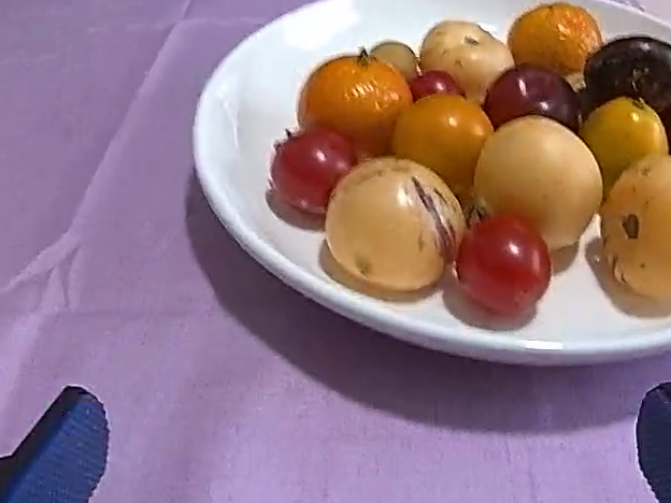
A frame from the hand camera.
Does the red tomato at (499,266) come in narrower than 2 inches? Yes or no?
Yes.

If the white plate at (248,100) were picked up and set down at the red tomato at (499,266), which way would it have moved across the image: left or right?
Right.

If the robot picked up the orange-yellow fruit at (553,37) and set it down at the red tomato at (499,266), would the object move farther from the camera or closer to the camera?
Closer.

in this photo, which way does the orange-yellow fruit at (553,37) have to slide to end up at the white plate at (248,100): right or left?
Left.

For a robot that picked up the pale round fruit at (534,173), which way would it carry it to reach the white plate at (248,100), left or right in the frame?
Left.

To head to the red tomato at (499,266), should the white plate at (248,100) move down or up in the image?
Down.

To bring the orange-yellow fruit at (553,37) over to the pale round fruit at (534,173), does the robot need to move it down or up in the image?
Down.

